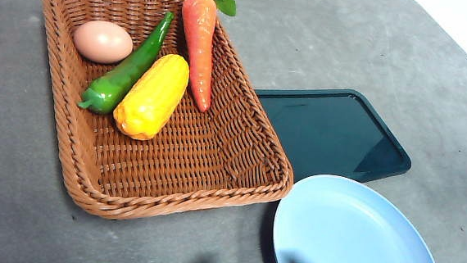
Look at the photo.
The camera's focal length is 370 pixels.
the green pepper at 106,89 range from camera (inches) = 13.7
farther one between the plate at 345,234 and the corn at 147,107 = plate
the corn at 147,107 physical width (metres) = 0.043
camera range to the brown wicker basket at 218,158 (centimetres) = 40.3
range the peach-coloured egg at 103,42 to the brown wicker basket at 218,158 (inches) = 6.7
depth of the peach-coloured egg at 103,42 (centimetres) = 38.9
